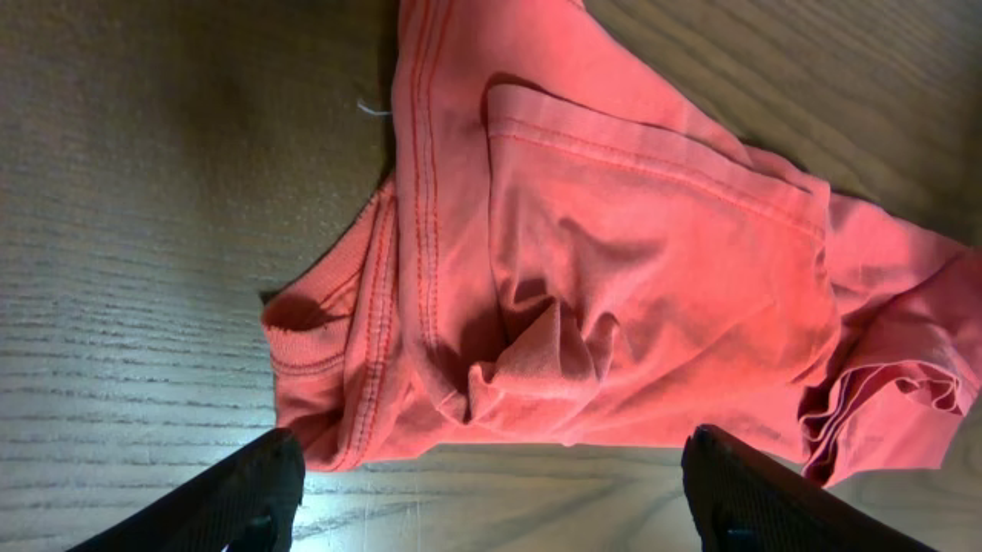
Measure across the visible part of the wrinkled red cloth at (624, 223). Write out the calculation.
True size: about 17.6 cm
Endpoints: (619, 443), (629, 54)
Apparent size = sqrt((629 - 619)^2 + (443 - 54)^2) = 389 px
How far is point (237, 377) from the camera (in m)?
0.173
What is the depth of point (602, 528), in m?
0.264
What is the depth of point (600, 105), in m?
0.196
